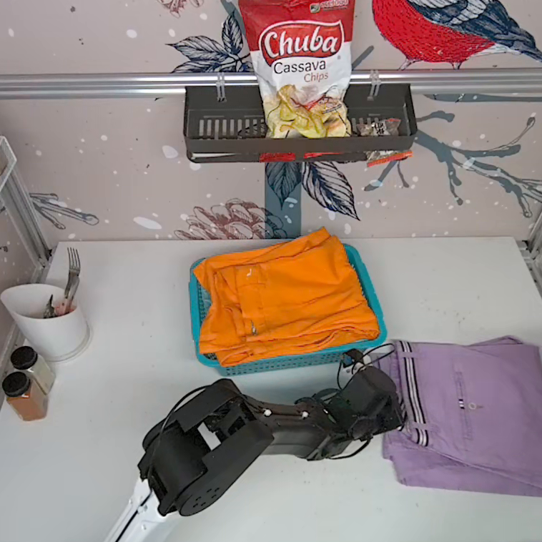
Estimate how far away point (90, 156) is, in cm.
109.5
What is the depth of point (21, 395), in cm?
89.5
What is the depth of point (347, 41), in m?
0.833
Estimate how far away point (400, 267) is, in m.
1.209
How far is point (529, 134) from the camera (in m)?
1.083
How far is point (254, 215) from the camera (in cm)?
123.5
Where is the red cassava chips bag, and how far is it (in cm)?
(299, 43), 81.5 cm
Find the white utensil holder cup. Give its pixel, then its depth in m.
(64, 337), 0.990 m
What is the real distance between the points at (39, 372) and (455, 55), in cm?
96.1
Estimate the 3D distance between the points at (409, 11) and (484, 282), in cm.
61.0
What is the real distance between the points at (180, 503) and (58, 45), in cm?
80.2
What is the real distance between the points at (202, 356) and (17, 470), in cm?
37.5
